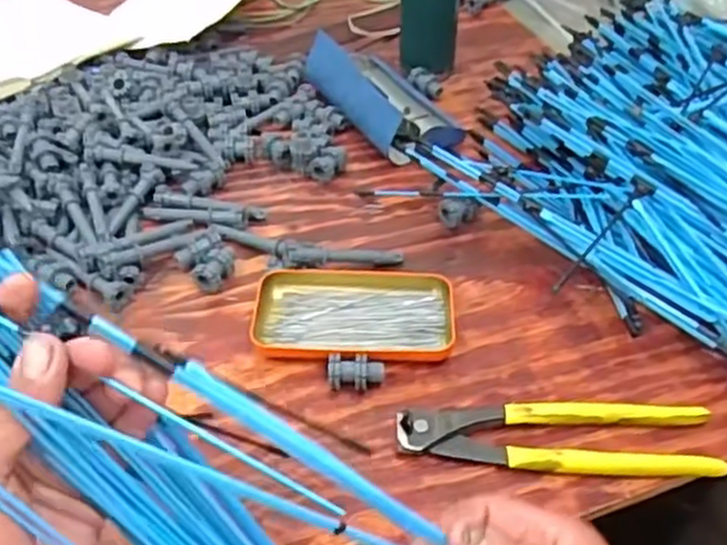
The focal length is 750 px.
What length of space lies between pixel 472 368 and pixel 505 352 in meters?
0.028

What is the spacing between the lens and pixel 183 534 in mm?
351

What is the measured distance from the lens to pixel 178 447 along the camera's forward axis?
0.360 m

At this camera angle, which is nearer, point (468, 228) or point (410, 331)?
point (410, 331)

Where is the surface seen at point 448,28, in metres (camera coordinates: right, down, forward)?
(0.089, -0.258, 0.795)

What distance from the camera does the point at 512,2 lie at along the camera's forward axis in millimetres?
973

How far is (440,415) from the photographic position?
49.0 centimetres

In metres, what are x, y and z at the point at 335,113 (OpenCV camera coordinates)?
(-0.028, -0.158, 0.747)

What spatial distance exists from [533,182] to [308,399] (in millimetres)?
311

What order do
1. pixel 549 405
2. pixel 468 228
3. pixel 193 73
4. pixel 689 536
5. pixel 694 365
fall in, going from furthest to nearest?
pixel 689 536, pixel 193 73, pixel 468 228, pixel 694 365, pixel 549 405

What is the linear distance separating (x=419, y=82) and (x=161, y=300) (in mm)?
367

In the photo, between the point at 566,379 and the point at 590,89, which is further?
the point at 590,89

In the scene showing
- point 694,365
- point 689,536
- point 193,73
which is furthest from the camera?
point 689,536

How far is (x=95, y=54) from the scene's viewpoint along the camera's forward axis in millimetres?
846

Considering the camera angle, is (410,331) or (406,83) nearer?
(410,331)

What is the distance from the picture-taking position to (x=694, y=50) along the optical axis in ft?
2.387

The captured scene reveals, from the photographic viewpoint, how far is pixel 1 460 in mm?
284

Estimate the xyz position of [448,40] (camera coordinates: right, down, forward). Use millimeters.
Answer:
(91, -248, 806)

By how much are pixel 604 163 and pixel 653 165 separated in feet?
0.126

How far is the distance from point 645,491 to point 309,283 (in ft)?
0.901

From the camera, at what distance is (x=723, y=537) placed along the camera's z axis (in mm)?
1109

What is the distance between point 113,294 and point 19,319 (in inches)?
10.41

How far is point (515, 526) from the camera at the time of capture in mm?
349
